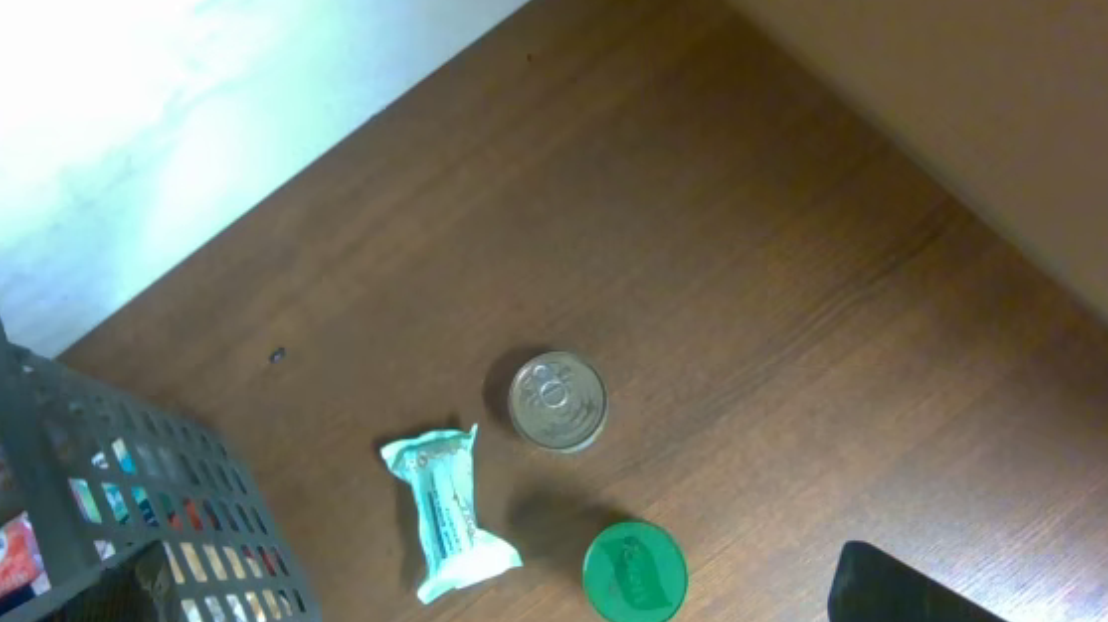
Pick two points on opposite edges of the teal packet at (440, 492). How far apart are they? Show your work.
True size ≈ 11.5 cm
Edges: (422, 436), (471, 583)
Size in pixels = √((471 − 422)² + (583 − 436)²) = 155 px
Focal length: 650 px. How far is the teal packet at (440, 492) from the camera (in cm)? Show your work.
Distance from the camera = focal length × true size ÷ size in pixels = 650 × 11.5 ÷ 155 = 48.2 cm
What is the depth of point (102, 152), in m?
0.488
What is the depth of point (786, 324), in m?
0.510
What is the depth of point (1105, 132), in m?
0.385
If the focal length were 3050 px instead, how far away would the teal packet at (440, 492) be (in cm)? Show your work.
Distance from the camera = focal length × true size ÷ size in pixels = 3050 × 11.5 ÷ 155 = 226.3 cm
